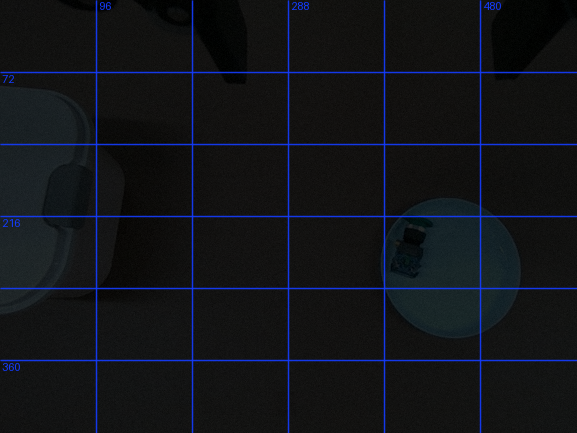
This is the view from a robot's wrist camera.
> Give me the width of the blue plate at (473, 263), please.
18.5 cm.
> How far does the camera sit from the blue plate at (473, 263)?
55.9 cm.
